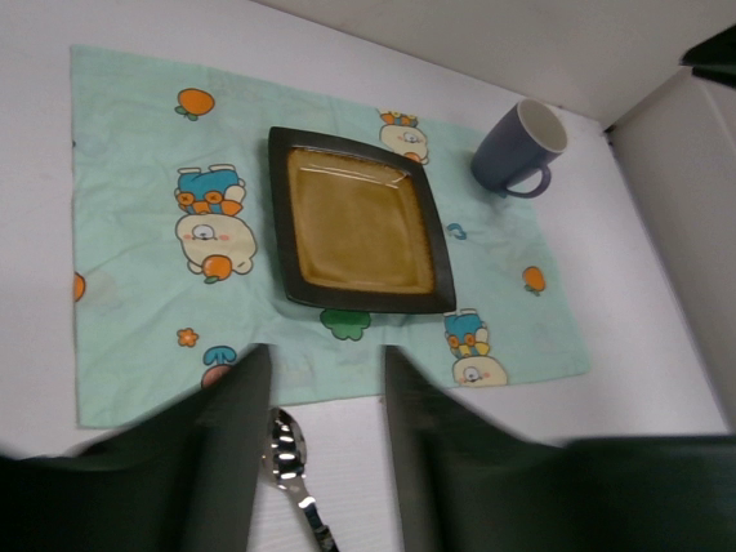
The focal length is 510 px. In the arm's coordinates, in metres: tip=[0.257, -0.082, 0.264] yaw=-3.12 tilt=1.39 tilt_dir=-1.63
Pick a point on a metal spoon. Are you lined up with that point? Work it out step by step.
Metal spoon: at (284, 458)
Spot straight below the gripper: (176, 475)
Offset right in the image ≈ 0.074 m
Offset up in the image ≈ 0.014 m
Image right, in the arm's axes = (cos(yaw), sin(yaw)) = (cos(-3.12), sin(-3.12)) = (-1.000, -0.022)
Image up, in the arm's axes = (-sin(yaw), cos(yaw)) = (0.022, -1.000)
Move = offset right × image right + offset up × image up = 0.074 × (-1.000, -0.022) + 0.014 × (0.022, -1.000) = (-0.074, -0.016) m
Goal = tip + move = (0.257, -0.082) + (-0.074, -0.016) = (0.183, -0.098) m
Distance to move = √((-0.074)² + (-0.016)²) = 0.076 m
Lined up (within 0.02 m)? 0.076 ≥ 0.02, so no
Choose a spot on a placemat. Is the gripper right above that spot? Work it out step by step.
Placemat: at (169, 133)
Spot straight below the gripper: (176, 475)
Offset right in the image ≈ -0.052 m
Offset up in the image ≈ 0.301 m
Image right, in the arm's axes = (cos(yaw), sin(yaw)) = (cos(-3.12), sin(-3.12)) = (-1.000, -0.022)
Image up, in the arm's axes = (-sin(yaw), cos(yaw)) = (0.022, -1.000)
Move = offset right × image right + offset up × image up = -0.052 × (-1.000, -0.022) + 0.301 × (0.022, -1.000) = (0.059, -0.300) m
Goal = tip + move = (0.257, -0.082) + (0.059, -0.300) = (0.316, -0.382) m
Distance to move = √(0.059² + (-0.300)²) = 0.306 m
Lined up (within 0.02 m)? 0.306 ≥ 0.02, so no
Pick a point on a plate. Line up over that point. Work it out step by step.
Plate: at (361, 243)
Spot straight below the gripper: (176, 475)
Offset right in the image ≈ 0.149 m
Offset up in the image ≈ 0.236 m
Image right, in the arm's axes = (cos(yaw), sin(yaw)) = (cos(-3.12), sin(-3.12)) = (-1.000, -0.022)
Image up, in the arm's axes = (-sin(yaw), cos(yaw)) = (0.022, -1.000)
Move = offset right × image right + offset up × image up = 0.149 × (-1.000, -0.022) + 0.236 × (0.022, -1.000) = (-0.144, -0.239) m
Goal = tip + move = (0.257, -0.082) + (-0.144, -0.239) = (0.113, -0.321) m
Distance to move = √((-0.144)² + (-0.239)²) = 0.279 m
Lined up to begin with (within 0.02 m)? 0.279 ≥ 0.02, so no
